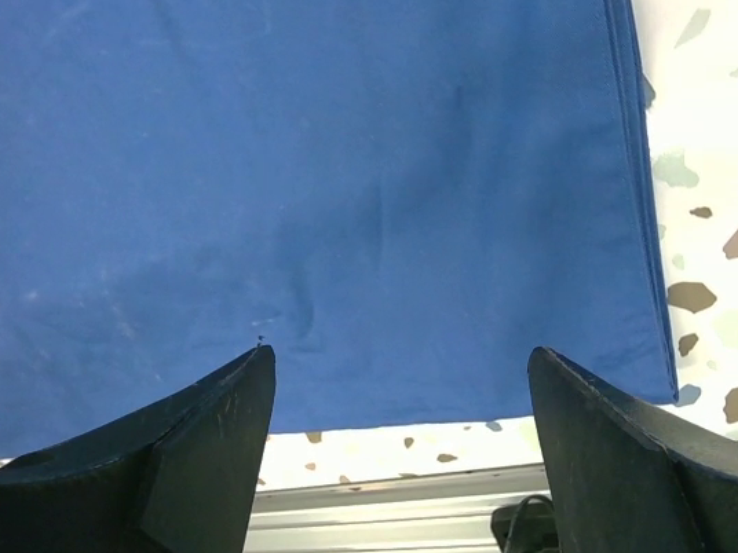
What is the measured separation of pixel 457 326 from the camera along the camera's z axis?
0.27m

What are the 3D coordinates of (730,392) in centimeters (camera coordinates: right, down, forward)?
(17.8, 5.7, 25.1)

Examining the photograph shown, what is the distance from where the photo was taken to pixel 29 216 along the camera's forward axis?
1.050 feet

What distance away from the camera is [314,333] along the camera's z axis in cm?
30.3

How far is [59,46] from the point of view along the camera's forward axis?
0.877 feet

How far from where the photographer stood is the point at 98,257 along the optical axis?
0.32 metres

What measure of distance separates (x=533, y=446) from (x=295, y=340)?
151mm

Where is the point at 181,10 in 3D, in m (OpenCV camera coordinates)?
(-0.081, -0.115, 0.241)

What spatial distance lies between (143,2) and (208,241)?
0.11m

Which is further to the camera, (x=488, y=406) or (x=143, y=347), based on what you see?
(x=143, y=347)

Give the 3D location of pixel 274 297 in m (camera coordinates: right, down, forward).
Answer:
(-0.051, 0.012, 0.297)

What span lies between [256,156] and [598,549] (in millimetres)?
218

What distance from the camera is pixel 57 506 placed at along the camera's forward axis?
58 mm

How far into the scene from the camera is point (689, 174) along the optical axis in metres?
0.21

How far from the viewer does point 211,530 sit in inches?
3.99

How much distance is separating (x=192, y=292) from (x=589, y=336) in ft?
0.70

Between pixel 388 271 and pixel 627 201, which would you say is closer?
pixel 627 201

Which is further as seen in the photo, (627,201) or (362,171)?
(362,171)

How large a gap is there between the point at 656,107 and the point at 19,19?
11.34 inches

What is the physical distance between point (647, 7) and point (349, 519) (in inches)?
13.85

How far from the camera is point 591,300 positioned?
23.9 cm

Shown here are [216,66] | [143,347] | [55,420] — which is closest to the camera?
[216,66]

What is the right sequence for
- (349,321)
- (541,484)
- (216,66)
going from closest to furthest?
(216,66) → (349,321) → (541,484)
